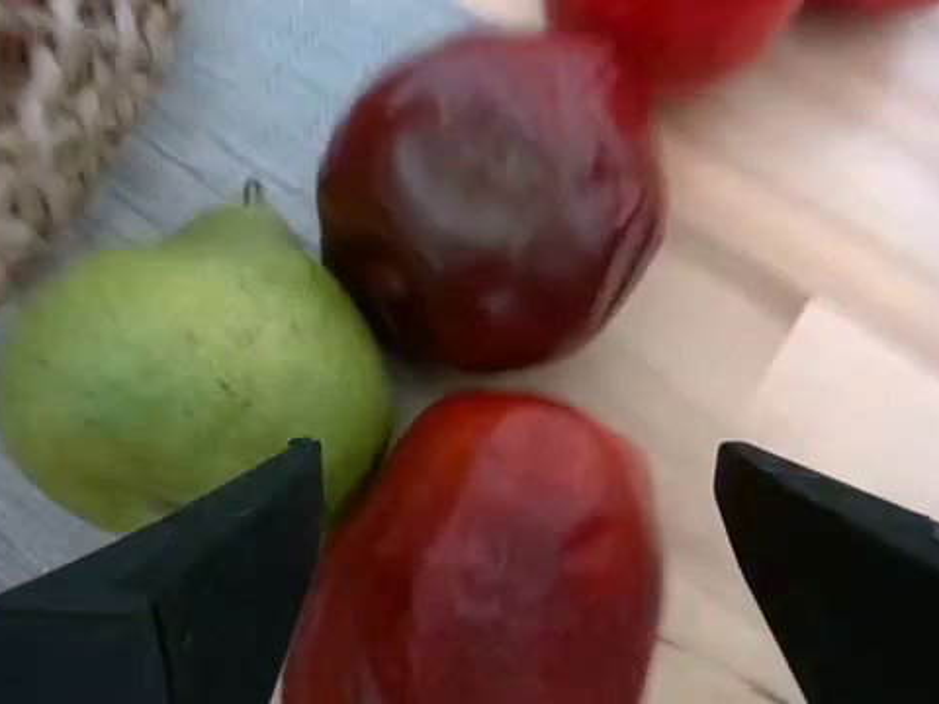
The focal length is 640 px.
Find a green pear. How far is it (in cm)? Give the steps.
Location: (184, 382)
Edge pixels: (22, 469), (362, 320)
Apparent size = √((362 - 22)² + (469 - 320)²) = 371 px
Actual size ≈ 7.5 cm
Distance from the camera = focal length · actual size / apparent size = 640 · 7.5 / 371 = 12.9 cm
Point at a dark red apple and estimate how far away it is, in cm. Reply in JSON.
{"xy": [491, 196], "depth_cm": 12.8}
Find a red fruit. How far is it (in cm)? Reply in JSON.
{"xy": [476, 558], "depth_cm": 10.8}
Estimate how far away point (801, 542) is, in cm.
8.4
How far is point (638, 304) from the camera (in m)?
0.19
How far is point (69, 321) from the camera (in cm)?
12.3
